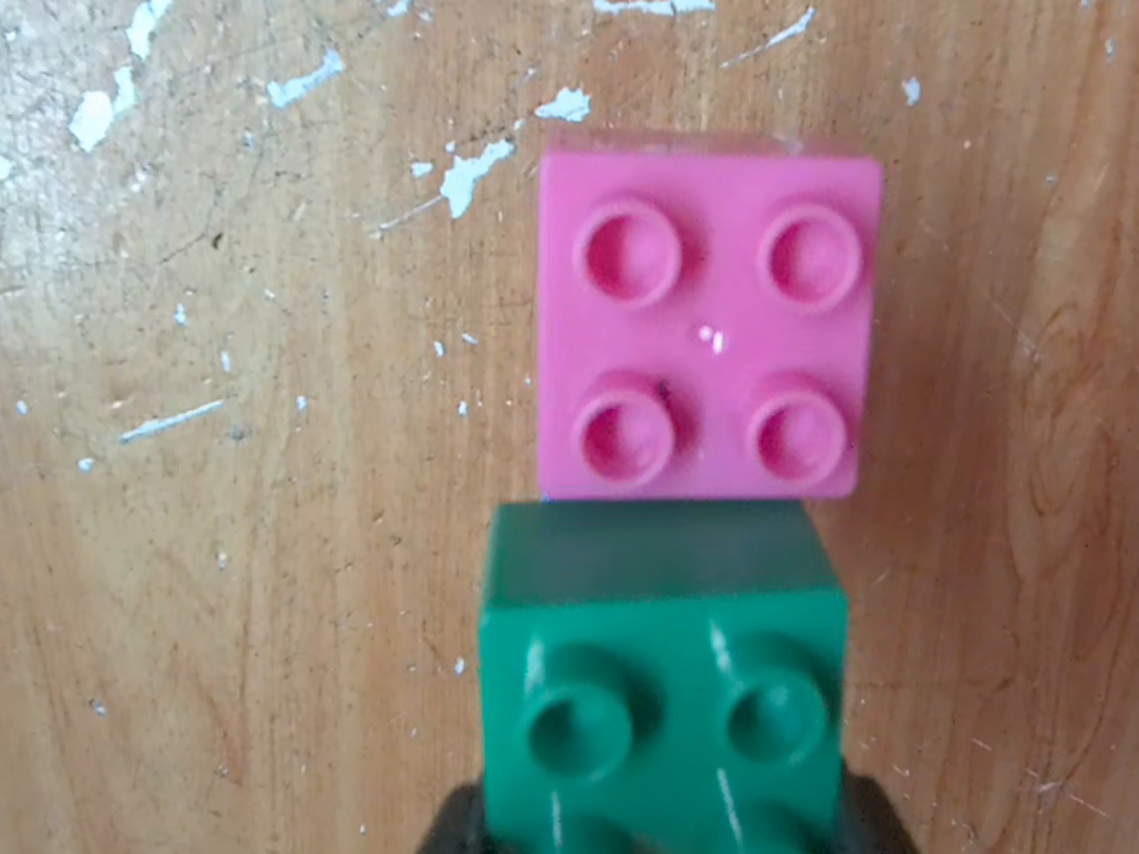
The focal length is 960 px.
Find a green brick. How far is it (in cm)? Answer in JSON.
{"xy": [660, 644], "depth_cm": 8.0}
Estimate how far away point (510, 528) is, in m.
0.088
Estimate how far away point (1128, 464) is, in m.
0.214
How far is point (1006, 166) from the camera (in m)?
0.193
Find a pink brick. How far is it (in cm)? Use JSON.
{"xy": [709, 256], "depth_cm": 8.8}
